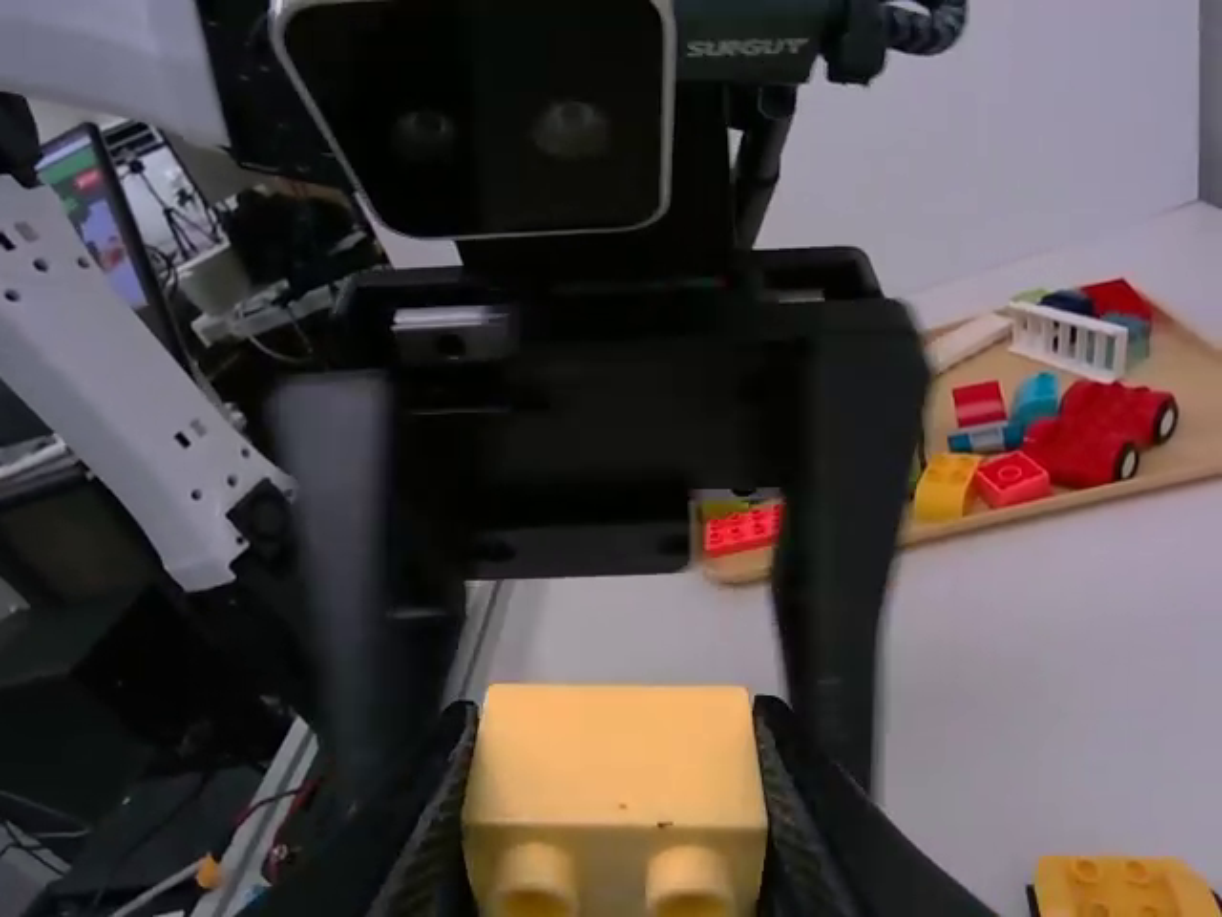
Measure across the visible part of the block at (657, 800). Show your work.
True size ~ 3.1 cm
Endpoints: (464, 800), (764, 800)
Apparent size = 764 - 464 = 300 px
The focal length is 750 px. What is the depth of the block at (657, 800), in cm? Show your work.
Distance = focal length * true size / apparent size = 750 * 3.1 / 300 = 7.8 cm
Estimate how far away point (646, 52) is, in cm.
7.8
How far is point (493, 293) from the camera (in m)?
0.134
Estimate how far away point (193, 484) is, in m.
0.351
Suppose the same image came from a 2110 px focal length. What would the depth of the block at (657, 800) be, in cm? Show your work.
Distance = focal length * true size / apparent size = 2110 * 3.1 / 300 = 21.8 cm
